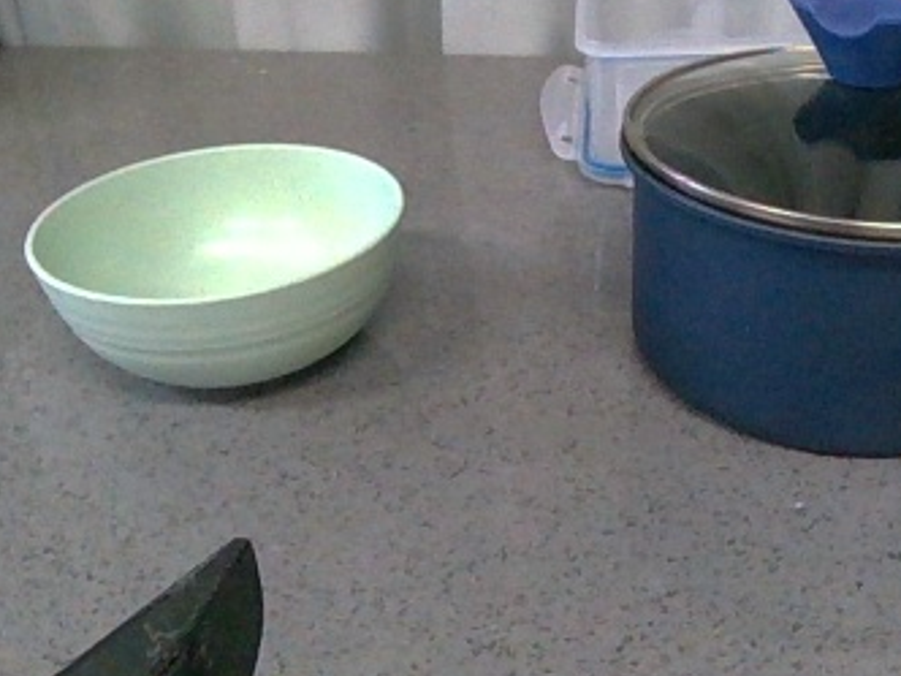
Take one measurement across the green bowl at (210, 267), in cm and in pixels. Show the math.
Actual size ≈ 12.3 cm
Edge pixels: (31, 266), (392, 266)
Size in the image = 392 − 31 = 361 px
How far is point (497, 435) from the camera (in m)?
0.37
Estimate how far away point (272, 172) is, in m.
0.45
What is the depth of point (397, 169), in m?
0.57
